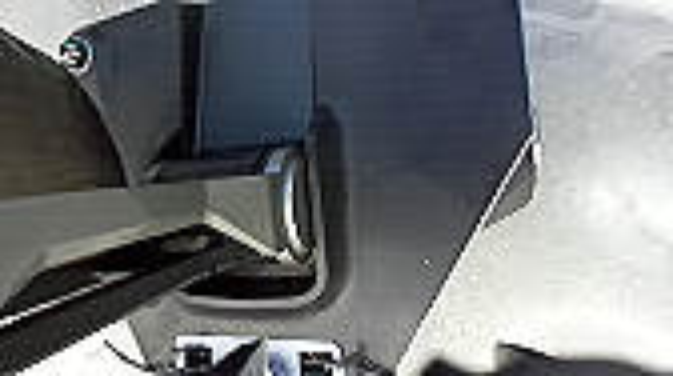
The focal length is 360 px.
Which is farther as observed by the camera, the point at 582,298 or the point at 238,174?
the point at 582,298

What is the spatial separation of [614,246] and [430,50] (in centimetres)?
48.3

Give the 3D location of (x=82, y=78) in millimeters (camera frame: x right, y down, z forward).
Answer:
(-357, -155, 509)

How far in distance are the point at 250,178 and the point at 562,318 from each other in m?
0.611

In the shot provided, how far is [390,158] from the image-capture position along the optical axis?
1.288 ft

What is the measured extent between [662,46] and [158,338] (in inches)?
34.10

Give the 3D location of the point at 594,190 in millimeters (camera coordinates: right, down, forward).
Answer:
(430, 4, 599)

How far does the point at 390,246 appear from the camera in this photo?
0.390m

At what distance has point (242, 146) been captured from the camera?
0.456m

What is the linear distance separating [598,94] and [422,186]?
410 mm

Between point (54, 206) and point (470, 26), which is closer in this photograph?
point (54, 206)

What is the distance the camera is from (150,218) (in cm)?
21.7

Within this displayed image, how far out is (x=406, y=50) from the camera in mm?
395

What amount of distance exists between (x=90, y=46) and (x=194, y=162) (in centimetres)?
28.0

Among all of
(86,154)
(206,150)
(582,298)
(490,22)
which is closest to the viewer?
(86,154)

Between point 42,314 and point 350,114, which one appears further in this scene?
point 350,114

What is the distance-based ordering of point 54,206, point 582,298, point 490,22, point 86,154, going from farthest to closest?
point 582,298 → point 490,22 → point 86,154 → point 54,206

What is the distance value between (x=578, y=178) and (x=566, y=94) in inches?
5.54

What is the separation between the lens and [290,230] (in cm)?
34.1

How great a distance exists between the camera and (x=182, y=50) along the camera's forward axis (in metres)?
0.482

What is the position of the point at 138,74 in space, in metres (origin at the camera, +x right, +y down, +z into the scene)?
(-0.271, -0.157, 0.497)

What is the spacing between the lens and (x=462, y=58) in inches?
15.01

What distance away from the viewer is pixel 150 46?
1.614ft
